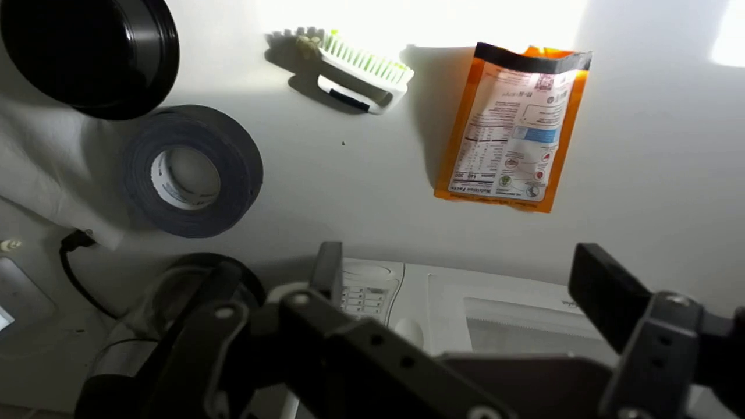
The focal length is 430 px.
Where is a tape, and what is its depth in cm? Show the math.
Location: (192, 213)
Opposite edges: (138, 132), (246, 210)
Size in pixels = √((246 − 138)² + (210 − 132)²) = 133 px
True size ≈ 14.4 cm
Depth = focal length × true size ÷ size in pixels = 430 × 14.4 ÷ 133 = 46.6 cm
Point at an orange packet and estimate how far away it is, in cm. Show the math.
Location: (505, 153)
Opposite edges: (491, 203), (534, 47)
Size in pixels = √((534 − 491)² + (203 − 47)²) = 162 px
True size ≈ 17.9 cm
Depth = focal length × true size ÷ size in pixels = 430 × 17.9 ÷ 162 = 47.5 cm
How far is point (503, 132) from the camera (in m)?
0.46
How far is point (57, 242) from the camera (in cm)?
59.3
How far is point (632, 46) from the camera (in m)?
0.45
